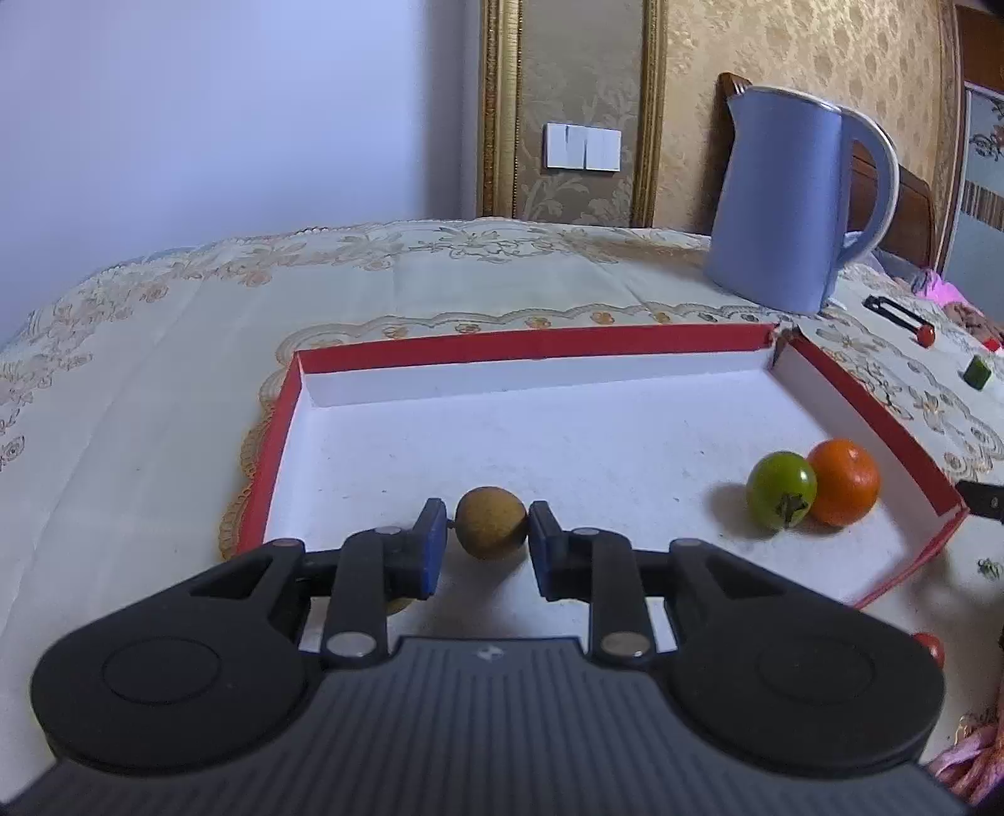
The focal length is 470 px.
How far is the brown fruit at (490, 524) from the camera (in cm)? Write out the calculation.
True size ≈ 2.4 cm
Edges: (490, 486), (490, 559)
Size in the image = 559 − 486 = 73 px
Distance = focal length × true size ÷ size in the image = 470 × 2.4 ÷ 73 = 15.5 cm
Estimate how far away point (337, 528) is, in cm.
17.8
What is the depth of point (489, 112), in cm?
71.5
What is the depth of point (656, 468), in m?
0.21
